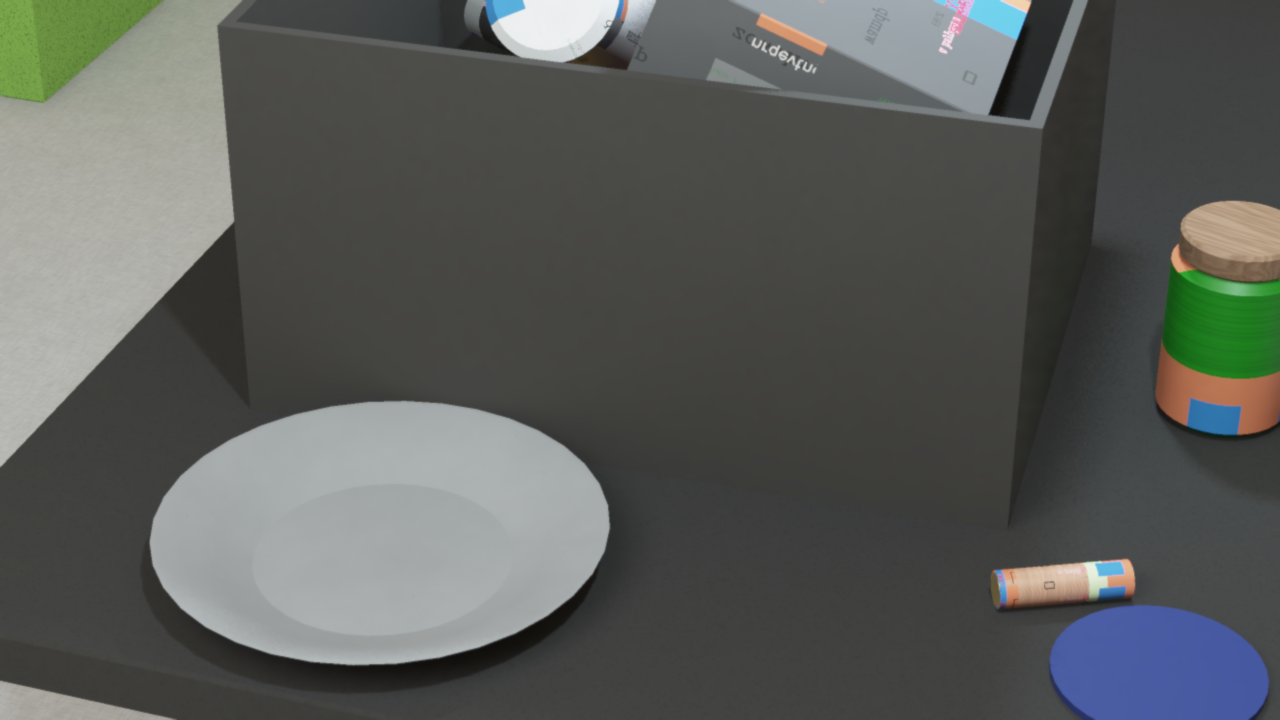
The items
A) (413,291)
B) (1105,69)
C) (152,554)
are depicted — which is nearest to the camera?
(152,554)

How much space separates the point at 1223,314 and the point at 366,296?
0.43 metres

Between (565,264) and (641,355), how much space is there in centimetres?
6.0

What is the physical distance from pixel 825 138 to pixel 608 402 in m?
0.19

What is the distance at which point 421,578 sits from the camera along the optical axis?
1.30 m

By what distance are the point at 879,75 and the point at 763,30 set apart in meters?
0.06

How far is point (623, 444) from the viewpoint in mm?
1376

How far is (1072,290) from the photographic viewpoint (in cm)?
150.3

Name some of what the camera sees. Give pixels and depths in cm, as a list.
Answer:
- plate (379, 532): 132.9 cm
- coaster (1156, 667): 123.9 cm

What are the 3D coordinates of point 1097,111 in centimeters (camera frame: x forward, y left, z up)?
(149.2, -25.0, 13.6)

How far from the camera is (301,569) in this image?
51.29 inches

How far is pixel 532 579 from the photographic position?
4.222 feet

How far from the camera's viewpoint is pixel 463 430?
4.530 feet

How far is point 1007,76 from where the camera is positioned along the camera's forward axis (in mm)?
1537

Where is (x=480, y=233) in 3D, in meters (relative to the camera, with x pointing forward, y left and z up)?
(1.335, 0.078, 0.062)

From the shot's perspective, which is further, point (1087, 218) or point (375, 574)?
point (1087, 218)

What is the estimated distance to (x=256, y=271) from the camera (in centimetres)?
138.4
